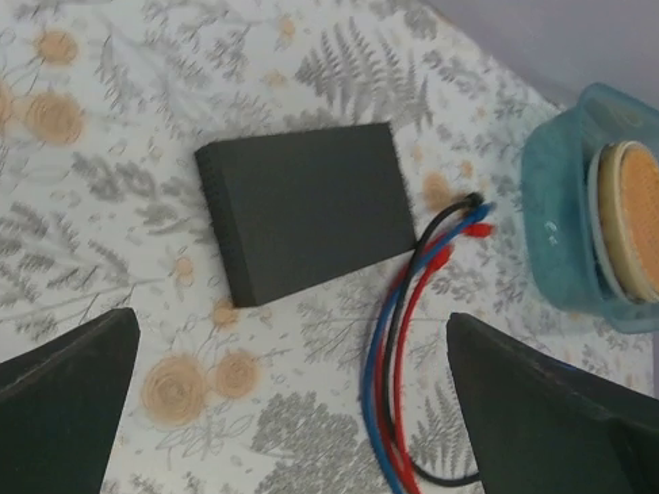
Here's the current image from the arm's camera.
- For this image, determine the depth of the surface at (564, 199). In centimetres, please. Just the number.
= 51.0
- What depth would a depth sensor at the camera report for the surface at (240, 52) (centimetres)? Just the number.
= 35.3
- Is the separation between the surface at (91, 72) and the camera under 10 cm? Answer yes or no.
= No.
- How much farther than the surface at (344, 288) is the surface at (606, 353) from the camera (centimetres)? Just the number.
= 28.5
- Which is closer to the camera if you compare the surface at (413, 38) and the surface at (127, 37)?
= surface at (127, 37)
